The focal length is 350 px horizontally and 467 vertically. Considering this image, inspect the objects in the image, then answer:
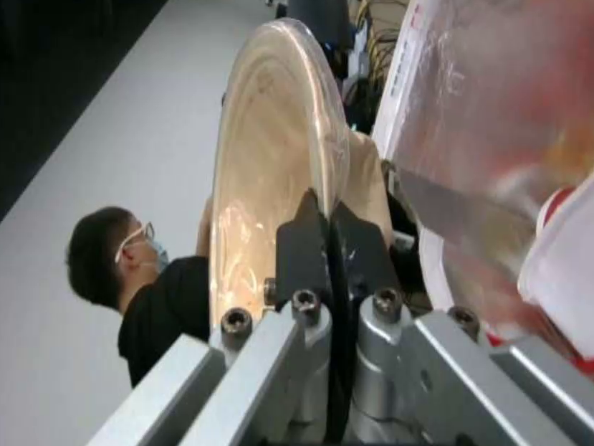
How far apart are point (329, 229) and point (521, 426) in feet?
0.256

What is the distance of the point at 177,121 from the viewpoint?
437.4 cm

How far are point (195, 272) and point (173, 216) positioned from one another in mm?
2991

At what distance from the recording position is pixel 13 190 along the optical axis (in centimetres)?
329.0

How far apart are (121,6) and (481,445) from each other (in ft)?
21.091

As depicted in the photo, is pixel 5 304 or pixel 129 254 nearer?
pixel 129 254

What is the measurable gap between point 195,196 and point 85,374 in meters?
1.786

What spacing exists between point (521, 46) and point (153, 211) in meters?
3.639

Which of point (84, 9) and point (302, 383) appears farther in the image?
point (84, 9)

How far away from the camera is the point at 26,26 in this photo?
4064mm

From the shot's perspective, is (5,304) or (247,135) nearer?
(247,135)

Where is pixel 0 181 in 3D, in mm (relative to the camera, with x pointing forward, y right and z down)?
(3269, -2875, -299)

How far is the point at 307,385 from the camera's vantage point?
3.68 inches

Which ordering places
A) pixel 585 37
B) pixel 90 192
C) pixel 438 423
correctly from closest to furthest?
1. pixel 438 423
2. pixel 585 37
3. pixel 90 192

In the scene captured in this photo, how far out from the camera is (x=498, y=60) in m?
0.449

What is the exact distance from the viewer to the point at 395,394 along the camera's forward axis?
0.094 metres

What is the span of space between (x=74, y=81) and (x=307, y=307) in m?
5.197

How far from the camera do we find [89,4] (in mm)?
5004

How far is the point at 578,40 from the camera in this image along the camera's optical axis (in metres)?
0.428

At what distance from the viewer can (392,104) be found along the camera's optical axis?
46.8cm

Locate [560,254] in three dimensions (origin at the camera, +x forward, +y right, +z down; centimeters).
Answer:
(30.5, 23.0, 2.1)

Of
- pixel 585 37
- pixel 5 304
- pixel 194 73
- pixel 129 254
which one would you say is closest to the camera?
pixel 585 37

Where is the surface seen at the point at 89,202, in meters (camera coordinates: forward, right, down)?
(3.403, -2.073, -0.153)
